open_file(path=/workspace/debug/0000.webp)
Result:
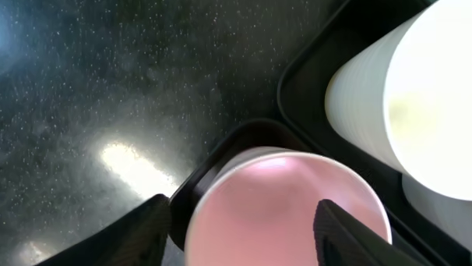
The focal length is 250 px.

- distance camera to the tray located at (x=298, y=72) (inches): 6.8
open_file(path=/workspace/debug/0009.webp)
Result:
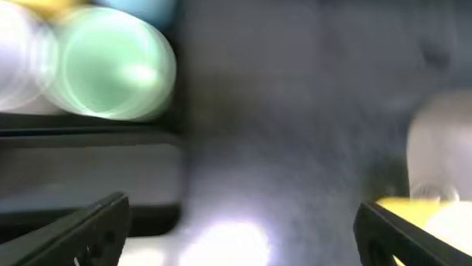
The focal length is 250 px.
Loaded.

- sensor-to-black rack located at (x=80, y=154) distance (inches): 9.4
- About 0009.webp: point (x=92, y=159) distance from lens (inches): 9.4
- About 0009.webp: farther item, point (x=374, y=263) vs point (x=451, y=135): point (x=451, y=135)
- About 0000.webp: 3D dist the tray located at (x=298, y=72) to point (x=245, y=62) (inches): 1.4
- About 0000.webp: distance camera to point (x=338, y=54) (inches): 6.8
